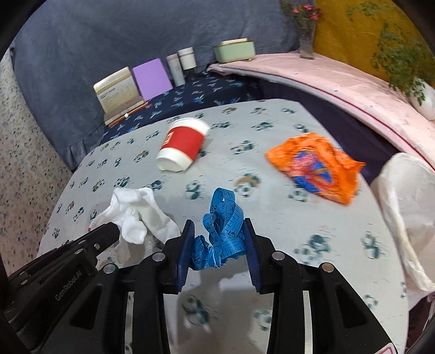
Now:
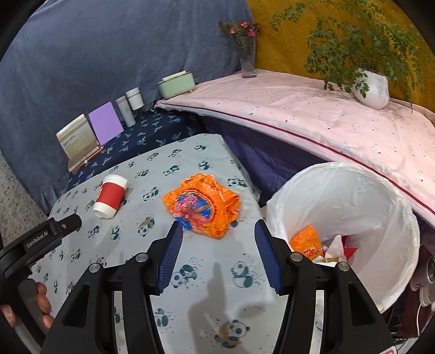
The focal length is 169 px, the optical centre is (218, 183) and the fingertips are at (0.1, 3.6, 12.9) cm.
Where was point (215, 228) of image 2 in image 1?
[340, 194]
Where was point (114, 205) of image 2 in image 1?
[191, 154]
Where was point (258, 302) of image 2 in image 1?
[386, 275]
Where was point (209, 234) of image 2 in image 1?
[336, 199]
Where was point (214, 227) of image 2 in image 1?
[339, 193]
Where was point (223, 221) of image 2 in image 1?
[348, 188]
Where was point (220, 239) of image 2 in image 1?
[347, 207]
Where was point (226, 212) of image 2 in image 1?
[348, 179]
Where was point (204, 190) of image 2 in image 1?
[319, 152]
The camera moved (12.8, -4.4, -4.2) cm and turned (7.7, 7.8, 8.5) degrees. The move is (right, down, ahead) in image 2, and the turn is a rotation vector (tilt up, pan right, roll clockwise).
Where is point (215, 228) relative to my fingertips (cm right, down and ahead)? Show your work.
Match in image 1: (340, 194)
Lens distortion: too large to triangulate
Depth by eye ≈ 21.1 cm
Right of the camera ≈ -0.5 cm
Down from the camera ≈ 5.8 cm
Offset = (right, down, depth) - fingertips = (-0.5, 5.8, 21.1) - (0.1, 3.6, 12.9) = (-0.6, 2.2, 8.2) cm
Between the fingers? no
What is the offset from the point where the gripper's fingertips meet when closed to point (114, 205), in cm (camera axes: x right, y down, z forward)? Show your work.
Match in image 1: (191, 154)
Lens distortion: too large to triangulate
Depth by eye ≈ 28.6 cm
Right of the camera ≈ -20.6 cm
Down from the camera ≈ 4.4 cm
Offset = (right, down, depth) - fingertips = (-20.6, 4.4, 28.6) - (0.1, 3.6, 12.9) = (-20.7, 0.8, 15.7) cm
Between the fingers? no
